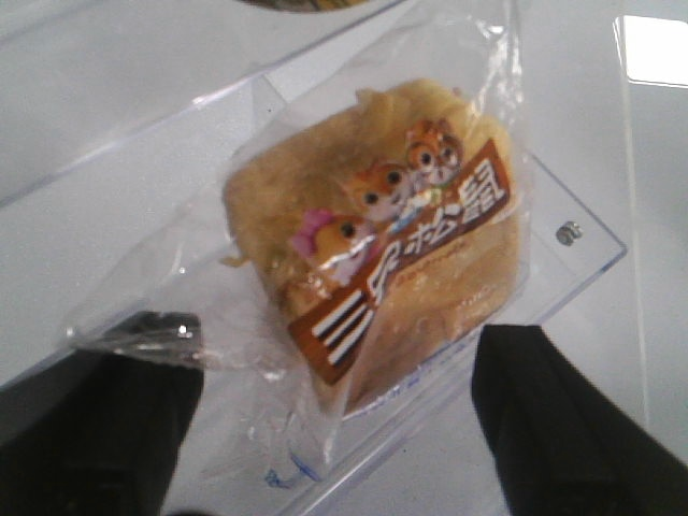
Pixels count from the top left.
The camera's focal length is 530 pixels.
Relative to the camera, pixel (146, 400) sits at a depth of 8.3 cm.
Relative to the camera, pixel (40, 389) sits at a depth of 7.8 cm.
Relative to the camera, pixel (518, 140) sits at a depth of 35.7 cm.
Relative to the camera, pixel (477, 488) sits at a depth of 26.2 cm.
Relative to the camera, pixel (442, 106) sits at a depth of 13.7 cm.
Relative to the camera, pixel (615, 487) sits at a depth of 6.8 cm.
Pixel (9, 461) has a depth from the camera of 6.5 cm.
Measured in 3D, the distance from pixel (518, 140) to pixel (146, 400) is 32.4 cm.
